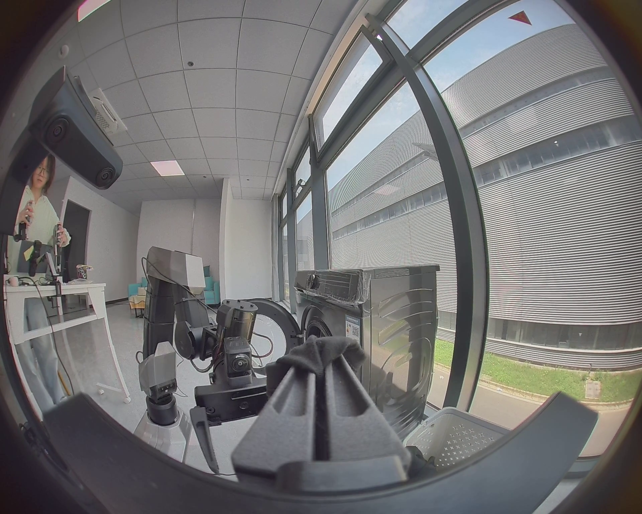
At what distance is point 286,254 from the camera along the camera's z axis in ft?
14.528

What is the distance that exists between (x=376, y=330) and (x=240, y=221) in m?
5.289

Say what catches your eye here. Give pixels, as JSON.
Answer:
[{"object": "cloth", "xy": [314, 352]}]

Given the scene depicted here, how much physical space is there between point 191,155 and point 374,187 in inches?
141.92

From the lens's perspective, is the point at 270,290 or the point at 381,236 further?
the point at 270,290

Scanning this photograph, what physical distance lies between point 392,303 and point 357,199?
3.829 ft

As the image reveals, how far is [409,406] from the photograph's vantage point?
535mm

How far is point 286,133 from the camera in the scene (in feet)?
8.417

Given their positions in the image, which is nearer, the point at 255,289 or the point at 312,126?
the point at 312,126

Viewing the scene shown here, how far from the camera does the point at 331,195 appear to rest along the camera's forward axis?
1961 mm

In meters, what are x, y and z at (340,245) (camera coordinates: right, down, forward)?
(0.194, -0.116, 1.741)

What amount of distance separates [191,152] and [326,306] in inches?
151.68

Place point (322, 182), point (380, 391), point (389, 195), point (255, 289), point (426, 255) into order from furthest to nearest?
point (255, 289) > point (322, 182) > point (389, 195) > point (426, 255) > point (380, 391)

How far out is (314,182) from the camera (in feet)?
7.080

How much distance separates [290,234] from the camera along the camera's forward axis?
3.764 metres

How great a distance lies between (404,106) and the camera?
0.875 m

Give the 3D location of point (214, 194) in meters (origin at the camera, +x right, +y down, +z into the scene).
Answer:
(-3.193, -1.857, 4.497)

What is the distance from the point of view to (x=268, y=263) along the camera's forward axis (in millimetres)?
5156
